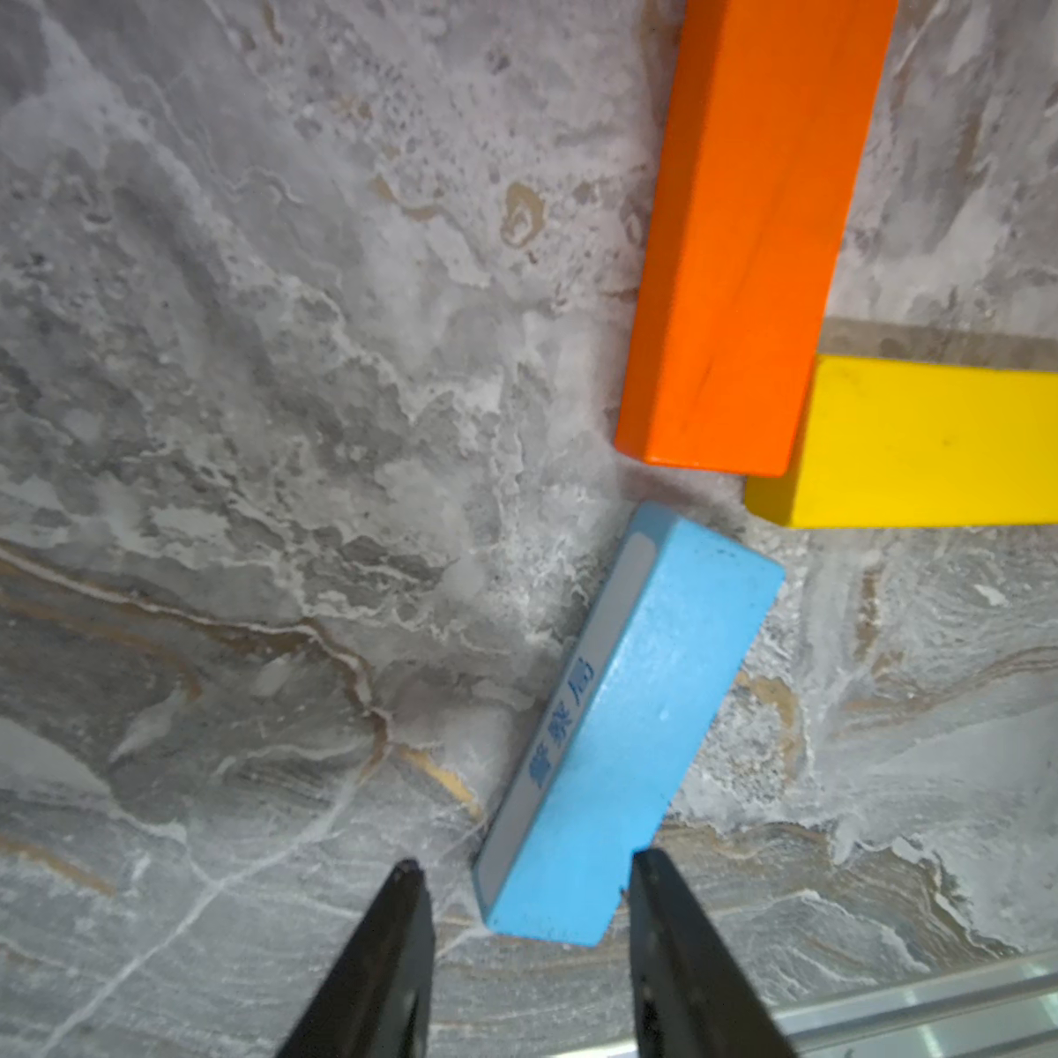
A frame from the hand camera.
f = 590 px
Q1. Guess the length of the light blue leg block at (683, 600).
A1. 8.5 cm or so.

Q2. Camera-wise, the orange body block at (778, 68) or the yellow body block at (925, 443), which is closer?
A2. The orange body block, it seems.

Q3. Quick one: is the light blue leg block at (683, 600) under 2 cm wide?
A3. no

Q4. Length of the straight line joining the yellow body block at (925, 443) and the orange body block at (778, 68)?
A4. It comes to 6.6 cm.

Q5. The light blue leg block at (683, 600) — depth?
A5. 10.9 cm.

